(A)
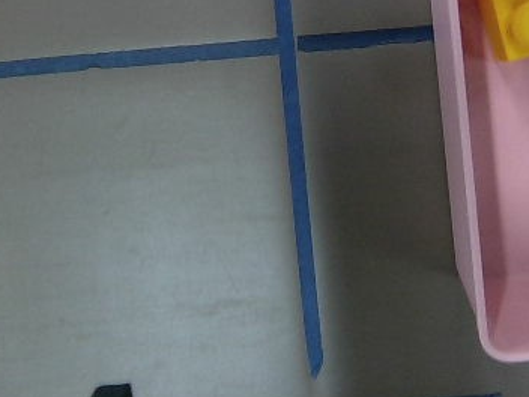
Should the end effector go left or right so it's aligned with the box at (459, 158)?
Right, judging by the image.
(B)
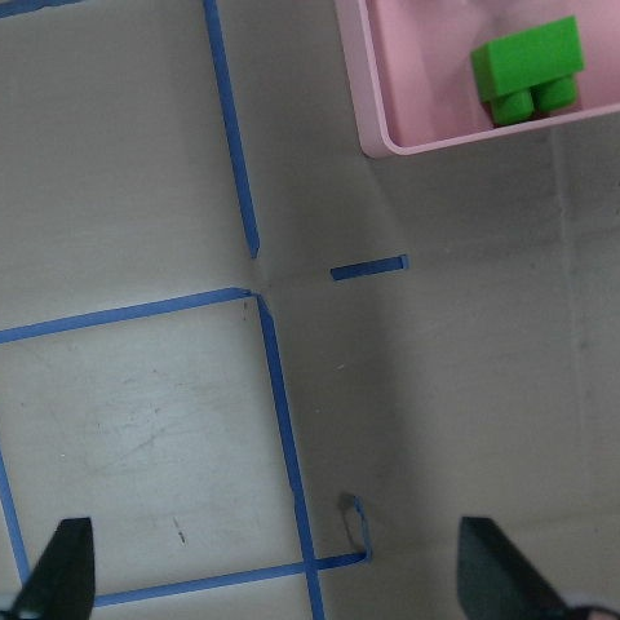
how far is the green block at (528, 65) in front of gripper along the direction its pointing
That'd be 28.2cm.
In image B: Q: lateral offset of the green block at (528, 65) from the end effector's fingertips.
For the green block at (528, 65): 19.1cm to the right.
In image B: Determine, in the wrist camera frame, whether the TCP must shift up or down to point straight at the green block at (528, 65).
The answer is up.
